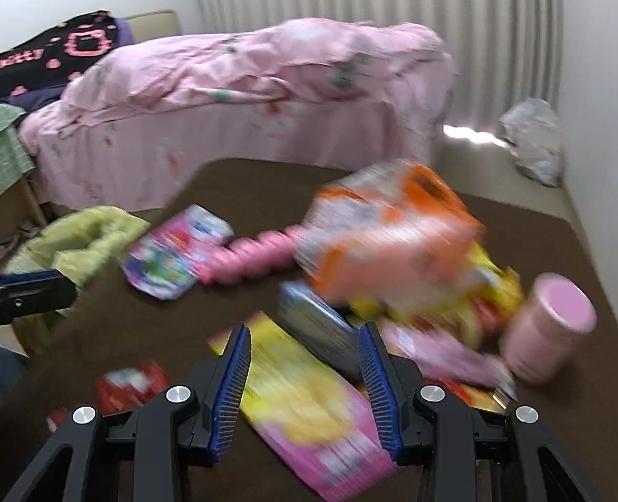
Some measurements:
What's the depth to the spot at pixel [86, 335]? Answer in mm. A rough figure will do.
From the look of it, the spot at pixel [86, 335] is 221mm from the camera.
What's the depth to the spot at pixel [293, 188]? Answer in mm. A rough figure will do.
From the look of it, the spot at pixel [293, 188] is 403mm from the camera.
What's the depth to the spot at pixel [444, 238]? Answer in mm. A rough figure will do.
From the look of it, the spot at pixel [444, 238] is 173mm from the camera.
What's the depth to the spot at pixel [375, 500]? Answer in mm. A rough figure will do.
From the look of it, the spot at pixel [375, 500] is 141mm from the camera.
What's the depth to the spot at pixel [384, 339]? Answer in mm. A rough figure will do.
From the look of it, the spot at pixel [384, 339] is 184mm from the camera.
